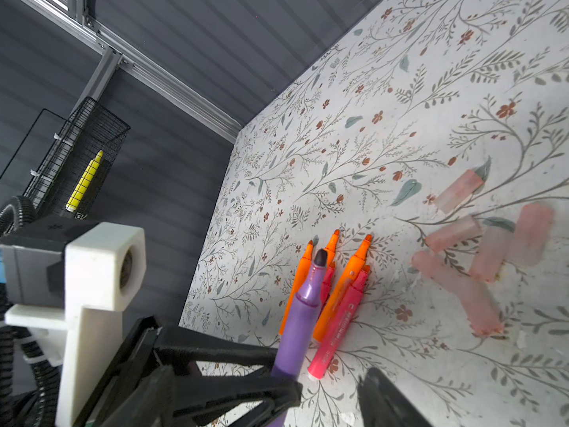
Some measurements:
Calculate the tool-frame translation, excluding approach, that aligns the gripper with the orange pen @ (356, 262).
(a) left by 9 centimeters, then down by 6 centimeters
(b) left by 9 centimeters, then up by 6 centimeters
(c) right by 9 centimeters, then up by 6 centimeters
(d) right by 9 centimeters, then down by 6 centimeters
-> (d) right by 9 centimeters, then down by 6 centimeters
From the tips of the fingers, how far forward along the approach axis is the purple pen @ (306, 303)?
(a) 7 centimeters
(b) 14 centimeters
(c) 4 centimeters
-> (c) 4 centimeters
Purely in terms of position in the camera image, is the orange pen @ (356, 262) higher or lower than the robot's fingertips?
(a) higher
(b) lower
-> (a) higher
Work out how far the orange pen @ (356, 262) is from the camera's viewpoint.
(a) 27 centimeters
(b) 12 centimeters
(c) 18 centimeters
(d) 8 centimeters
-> (a) 27 centimeters
